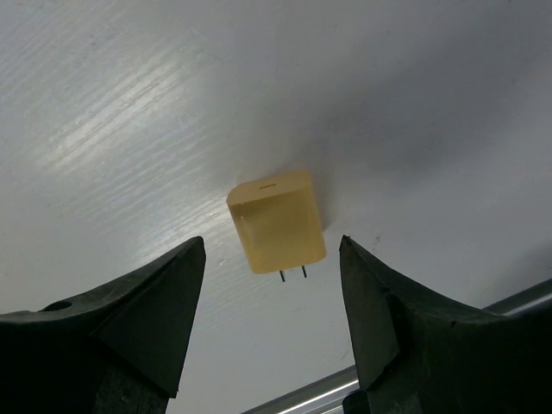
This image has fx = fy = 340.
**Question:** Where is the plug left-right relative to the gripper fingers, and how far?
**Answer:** 0.2 cm to the right

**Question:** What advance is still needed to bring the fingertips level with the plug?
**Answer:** Approximately 1.6 cm

